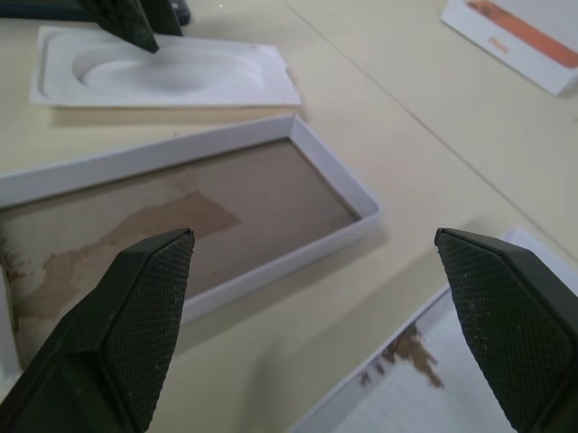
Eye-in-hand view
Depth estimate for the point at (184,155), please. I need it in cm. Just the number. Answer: 21.3
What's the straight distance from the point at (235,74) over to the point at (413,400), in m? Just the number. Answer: 0.254
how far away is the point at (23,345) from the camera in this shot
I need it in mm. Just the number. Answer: 134
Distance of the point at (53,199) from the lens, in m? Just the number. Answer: 0.178
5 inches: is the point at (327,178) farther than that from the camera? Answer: Yes
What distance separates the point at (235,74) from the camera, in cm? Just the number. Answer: 28.6
